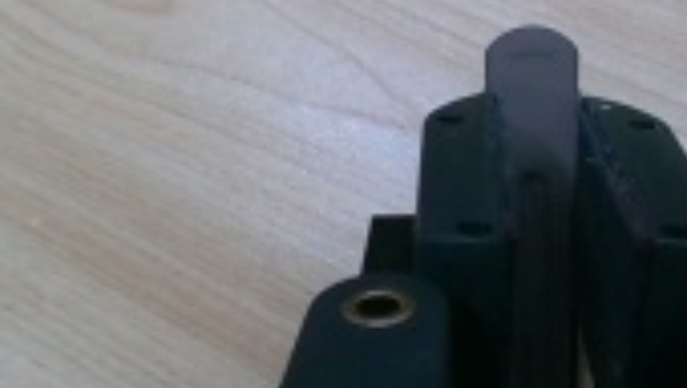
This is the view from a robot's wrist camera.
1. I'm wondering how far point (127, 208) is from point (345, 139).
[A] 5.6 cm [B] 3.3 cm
B
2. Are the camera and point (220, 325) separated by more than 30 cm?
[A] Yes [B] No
B
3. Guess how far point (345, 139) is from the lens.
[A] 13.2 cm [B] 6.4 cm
A
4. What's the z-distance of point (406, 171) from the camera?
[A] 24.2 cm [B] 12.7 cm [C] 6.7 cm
B
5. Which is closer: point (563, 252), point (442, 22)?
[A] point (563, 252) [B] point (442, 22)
A
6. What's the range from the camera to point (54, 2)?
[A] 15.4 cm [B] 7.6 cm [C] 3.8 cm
A
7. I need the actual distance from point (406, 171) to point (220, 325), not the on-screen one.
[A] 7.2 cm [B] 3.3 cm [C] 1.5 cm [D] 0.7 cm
B
